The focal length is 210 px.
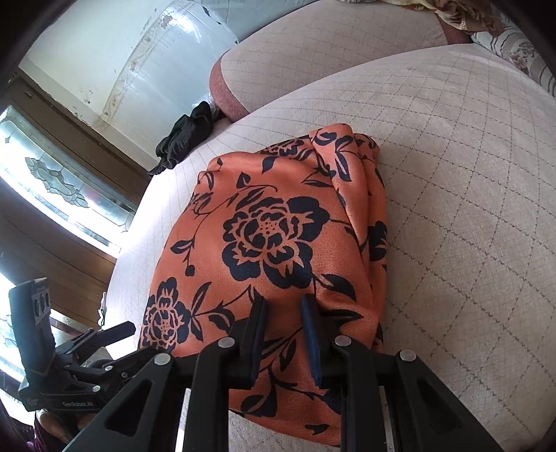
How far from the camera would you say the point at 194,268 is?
16.4cm

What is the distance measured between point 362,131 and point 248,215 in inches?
7.15

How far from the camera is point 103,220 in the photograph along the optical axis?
886mm

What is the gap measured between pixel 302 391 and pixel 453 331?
95 millimetres

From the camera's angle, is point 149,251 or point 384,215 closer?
point 384,215

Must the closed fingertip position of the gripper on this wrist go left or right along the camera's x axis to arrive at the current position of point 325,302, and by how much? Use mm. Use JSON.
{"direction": "right", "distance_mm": 21}

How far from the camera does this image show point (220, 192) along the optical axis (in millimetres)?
212

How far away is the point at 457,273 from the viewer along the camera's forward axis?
104 mm

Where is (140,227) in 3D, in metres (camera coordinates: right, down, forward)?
(-0.468, -0.056, 0.594)

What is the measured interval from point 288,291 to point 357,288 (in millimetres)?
38

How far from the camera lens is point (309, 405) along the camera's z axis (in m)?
0.083

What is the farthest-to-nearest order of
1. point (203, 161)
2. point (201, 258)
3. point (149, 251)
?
point (203, 161), point (149, 251), point (201, 258)

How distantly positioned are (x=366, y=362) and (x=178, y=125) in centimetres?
79.5

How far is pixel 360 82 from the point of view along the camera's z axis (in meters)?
0.282

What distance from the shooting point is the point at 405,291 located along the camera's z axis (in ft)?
0.400

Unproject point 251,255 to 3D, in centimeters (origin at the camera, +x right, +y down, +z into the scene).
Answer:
(-2.0, 0.8, 14.1)

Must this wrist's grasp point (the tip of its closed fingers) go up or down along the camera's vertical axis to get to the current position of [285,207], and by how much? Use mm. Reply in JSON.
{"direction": "up", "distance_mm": 61}

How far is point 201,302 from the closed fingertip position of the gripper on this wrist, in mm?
61

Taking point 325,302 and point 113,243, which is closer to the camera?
point 325,302

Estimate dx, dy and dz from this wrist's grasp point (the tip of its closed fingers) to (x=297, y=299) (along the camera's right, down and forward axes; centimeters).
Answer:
(0.8, -0.6, -1.5)

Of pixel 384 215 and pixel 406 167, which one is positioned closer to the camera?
pixel 384 215

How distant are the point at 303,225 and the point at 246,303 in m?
0.059

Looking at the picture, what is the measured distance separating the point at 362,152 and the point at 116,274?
776 mm

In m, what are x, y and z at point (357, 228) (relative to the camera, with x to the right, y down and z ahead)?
(0.044, -0.009, 0.117)

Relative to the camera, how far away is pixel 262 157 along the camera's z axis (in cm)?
19.5

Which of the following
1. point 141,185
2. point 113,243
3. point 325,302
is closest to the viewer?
point 325,302

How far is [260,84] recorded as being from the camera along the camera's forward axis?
47.1 centimetres
